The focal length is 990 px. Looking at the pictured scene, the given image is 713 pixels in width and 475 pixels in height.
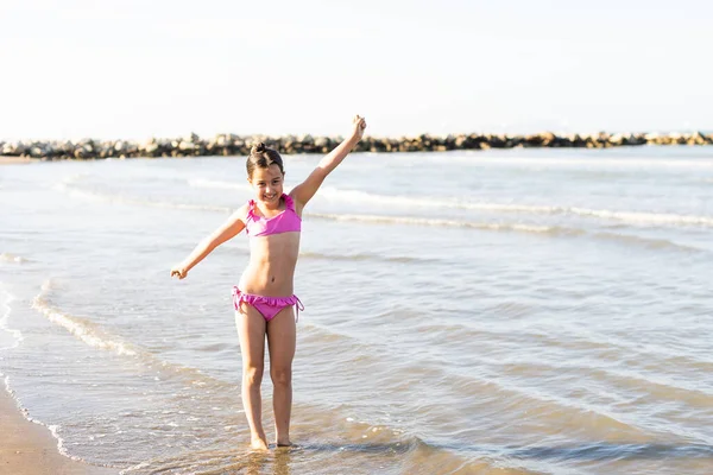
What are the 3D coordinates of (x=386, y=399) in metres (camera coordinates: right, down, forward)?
(0.18, 0.95, 5.84)

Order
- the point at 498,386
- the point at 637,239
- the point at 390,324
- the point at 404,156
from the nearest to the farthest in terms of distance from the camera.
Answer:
1. the point at 498,386
2. the point at 390,324
3. the point at 637,239
4. the point at 404,156

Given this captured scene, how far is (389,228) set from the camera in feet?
48.0

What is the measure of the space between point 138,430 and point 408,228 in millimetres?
9622

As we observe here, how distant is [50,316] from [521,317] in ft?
12.5

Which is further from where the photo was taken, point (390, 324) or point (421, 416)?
point (390, 324)

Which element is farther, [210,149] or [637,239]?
[210,149]

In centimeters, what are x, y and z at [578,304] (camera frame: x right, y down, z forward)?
(187, 57, 840)

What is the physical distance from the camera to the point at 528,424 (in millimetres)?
5320

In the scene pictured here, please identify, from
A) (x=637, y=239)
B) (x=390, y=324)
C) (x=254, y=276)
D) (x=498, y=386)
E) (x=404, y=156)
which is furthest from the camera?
(x=404, y=156)

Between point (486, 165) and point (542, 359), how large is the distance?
85.6 feet

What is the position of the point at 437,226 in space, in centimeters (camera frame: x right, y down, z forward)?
(122, -17, 1488)

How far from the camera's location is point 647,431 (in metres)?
5.14

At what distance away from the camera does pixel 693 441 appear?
4.99 m

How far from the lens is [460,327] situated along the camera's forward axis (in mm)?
7574

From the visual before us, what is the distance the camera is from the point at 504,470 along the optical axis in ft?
15.2

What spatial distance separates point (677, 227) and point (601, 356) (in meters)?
7.91

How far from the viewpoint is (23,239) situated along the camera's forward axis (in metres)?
13.0

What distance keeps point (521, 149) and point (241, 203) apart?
32.5 metres

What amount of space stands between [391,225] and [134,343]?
27.3 ft

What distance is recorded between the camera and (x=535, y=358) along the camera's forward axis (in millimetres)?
6641

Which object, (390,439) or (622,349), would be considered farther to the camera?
(622,349)

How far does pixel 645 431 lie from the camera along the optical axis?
514 cm
